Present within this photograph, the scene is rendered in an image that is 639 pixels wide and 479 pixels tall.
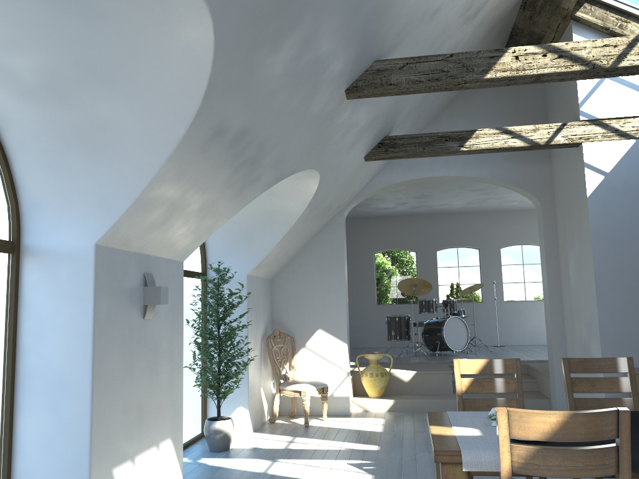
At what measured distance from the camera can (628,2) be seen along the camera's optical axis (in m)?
5.87

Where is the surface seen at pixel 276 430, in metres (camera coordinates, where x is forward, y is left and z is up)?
(6.44, 0.50, -2.23)

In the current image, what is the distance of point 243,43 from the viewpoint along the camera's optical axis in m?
2.87

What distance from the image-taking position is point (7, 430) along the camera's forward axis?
3.22 metres

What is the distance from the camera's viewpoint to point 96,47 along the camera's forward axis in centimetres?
273

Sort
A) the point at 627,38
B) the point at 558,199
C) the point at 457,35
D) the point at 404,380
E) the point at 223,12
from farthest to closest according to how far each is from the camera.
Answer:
the point at 404,380 > the point at 558,199 > the point at 457,35 > the point at 627,38 > the point at 223,12

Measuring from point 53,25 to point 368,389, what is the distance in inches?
243

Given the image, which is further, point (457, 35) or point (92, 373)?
point (457, 35)

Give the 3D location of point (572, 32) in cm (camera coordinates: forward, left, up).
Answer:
(610, -279, 228)

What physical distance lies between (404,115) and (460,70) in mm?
1995

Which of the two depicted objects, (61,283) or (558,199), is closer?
(61,283)

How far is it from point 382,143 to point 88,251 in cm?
384

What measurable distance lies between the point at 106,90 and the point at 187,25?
69 cm

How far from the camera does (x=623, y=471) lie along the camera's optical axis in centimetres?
200

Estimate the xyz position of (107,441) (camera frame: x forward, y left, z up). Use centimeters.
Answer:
(333, 128, -122)

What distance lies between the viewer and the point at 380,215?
1247cm

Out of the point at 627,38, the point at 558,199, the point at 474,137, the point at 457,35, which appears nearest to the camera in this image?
the point at 627,38

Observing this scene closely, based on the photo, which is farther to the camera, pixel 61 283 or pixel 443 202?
pixel 443 202

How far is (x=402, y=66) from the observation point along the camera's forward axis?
4329 millimetres

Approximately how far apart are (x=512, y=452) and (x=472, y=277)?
10.6 meters

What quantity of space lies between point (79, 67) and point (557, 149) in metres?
5.84

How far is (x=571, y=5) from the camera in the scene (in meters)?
5.90

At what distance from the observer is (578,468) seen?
1997 mm
